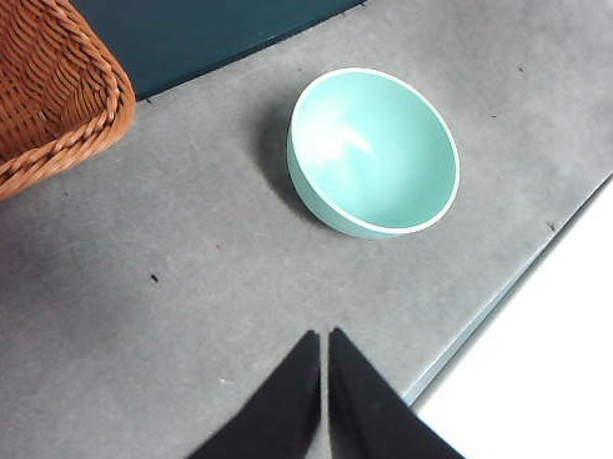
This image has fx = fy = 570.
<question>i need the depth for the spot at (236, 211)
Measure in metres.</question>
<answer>around 0.376 metres</answer>
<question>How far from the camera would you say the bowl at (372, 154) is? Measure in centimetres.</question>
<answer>around 42.9 centimetres</answer>
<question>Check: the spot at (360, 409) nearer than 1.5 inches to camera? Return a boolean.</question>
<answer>false</answer>
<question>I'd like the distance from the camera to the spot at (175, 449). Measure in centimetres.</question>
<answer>around 31.3 centimetres</answer>
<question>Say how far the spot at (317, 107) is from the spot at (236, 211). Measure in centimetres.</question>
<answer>around 9.9 centimetres</answer>
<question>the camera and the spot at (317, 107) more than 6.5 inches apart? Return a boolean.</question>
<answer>true</answer>
